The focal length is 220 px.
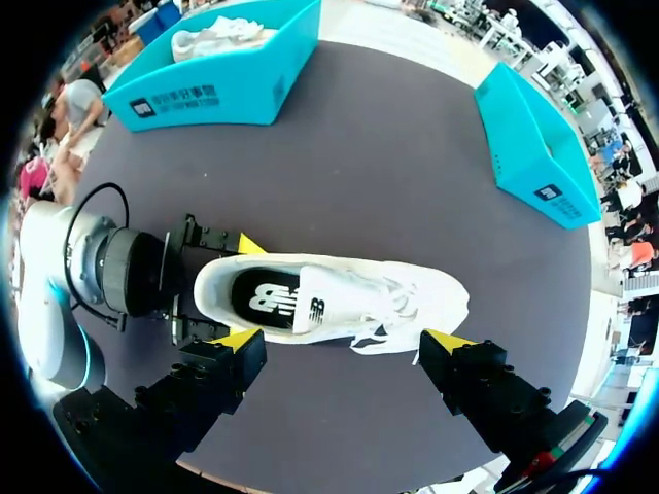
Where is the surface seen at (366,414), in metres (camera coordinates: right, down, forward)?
(0.031, 0.226, 0.242)

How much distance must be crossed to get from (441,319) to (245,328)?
192 mm

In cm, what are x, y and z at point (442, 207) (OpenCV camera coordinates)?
(14.8, -6.9, 29.8)

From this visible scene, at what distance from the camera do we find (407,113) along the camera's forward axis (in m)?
0.318

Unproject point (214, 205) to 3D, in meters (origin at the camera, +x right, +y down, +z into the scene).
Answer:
(-0.176, -0.065, 0.252)

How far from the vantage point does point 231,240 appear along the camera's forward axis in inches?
7.70

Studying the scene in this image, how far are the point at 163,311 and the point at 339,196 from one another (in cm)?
25.3

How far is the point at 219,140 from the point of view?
0.871 ft

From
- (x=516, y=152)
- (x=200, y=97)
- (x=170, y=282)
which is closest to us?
(x=170, y=282)

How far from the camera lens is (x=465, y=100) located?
35.9cm

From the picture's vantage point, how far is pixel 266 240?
257mm

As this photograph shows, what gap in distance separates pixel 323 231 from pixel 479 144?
362mm

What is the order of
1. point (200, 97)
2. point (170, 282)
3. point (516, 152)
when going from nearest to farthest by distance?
1. point (170, 282)
2. point (200, 97)
3. point (516, 152)

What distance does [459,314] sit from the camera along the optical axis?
21.7cm

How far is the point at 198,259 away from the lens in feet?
0.787

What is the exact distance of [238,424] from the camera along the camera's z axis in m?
0.213

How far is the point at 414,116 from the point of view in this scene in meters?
0.319

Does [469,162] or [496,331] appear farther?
[469,162]

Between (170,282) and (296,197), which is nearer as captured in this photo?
(170,282)

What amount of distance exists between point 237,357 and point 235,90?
0.309m

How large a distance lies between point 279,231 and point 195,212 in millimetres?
131

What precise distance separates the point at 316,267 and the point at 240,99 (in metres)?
0.264

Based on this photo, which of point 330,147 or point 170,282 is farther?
point 330,147
